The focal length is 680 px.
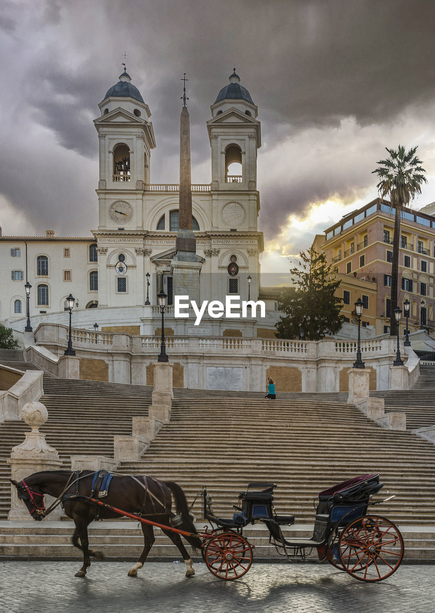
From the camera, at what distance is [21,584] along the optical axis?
893 cm

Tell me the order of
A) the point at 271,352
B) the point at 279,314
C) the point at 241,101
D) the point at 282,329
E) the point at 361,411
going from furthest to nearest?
the point at 241,101
the point at 279,314
the point at 282,329
the point at 271,352
the point at 361,411

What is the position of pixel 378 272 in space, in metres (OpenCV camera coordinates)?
(17.24, -3.66, 72.19)

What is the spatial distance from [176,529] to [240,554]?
0.95 metres

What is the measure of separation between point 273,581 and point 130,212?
6950 centimetres

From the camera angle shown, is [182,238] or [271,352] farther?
[182,238]

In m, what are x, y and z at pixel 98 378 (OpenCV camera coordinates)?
(-5.57, 3.34, 31.55)

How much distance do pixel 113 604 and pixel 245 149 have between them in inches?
2903

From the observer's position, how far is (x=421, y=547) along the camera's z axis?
11.5m

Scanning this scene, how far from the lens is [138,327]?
5362 cm

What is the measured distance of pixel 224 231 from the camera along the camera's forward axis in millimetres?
76250

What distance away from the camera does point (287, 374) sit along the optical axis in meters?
32.7

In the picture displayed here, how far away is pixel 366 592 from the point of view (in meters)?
8.81

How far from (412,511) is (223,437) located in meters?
5.74

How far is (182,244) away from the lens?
187ft

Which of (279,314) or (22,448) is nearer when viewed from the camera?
(22,448)

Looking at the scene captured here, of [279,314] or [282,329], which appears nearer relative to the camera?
[282,329]

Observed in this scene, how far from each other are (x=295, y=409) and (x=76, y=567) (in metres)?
12.8

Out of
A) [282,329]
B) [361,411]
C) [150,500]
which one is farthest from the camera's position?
[282,329]

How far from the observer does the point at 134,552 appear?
11023 millimetres

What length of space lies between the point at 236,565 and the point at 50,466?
508 centimetres

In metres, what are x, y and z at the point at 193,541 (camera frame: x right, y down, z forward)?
(-0.33, 3.29, 9.45)

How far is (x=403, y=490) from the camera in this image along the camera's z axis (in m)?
15.1
